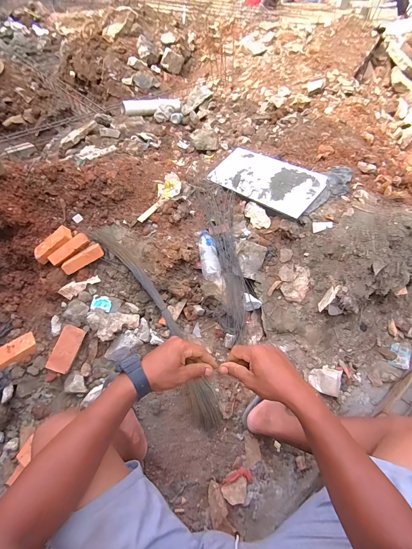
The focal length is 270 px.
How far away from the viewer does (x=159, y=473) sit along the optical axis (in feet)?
2.723

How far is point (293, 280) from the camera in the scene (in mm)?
1002

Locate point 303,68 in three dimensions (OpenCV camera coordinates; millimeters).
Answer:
(637, -1347, 1738)

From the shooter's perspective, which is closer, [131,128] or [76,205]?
[76,205]

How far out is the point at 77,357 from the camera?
99.8cm

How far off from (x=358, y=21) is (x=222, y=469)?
108.21 inches

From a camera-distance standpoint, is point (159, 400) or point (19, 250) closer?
point (159, 400)

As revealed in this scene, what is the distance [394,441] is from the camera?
537 mm

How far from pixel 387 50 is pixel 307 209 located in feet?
6.229

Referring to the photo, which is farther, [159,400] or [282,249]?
[282,249]

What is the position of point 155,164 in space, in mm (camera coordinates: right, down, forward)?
(-272, -591, 1436)

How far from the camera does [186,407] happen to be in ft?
2.885

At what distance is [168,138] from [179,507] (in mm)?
1948

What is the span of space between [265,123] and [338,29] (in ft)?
3.046

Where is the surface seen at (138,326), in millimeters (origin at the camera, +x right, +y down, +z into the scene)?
(-242, 185, 950)

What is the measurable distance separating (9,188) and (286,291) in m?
1.180

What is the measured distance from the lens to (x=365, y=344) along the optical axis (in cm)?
103.1

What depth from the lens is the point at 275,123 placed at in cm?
153.2

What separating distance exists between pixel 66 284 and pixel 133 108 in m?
1.605

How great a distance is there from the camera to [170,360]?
17.23 inches

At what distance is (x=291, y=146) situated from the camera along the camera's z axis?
4.456 ft

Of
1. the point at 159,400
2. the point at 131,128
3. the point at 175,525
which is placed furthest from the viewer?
the point at 131,128

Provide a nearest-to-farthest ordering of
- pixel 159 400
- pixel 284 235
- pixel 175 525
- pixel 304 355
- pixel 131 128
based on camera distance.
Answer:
pixel 175 525 < pixel 159 400 < pixel 304 355 < pixel 284 235 < pixel 131 128
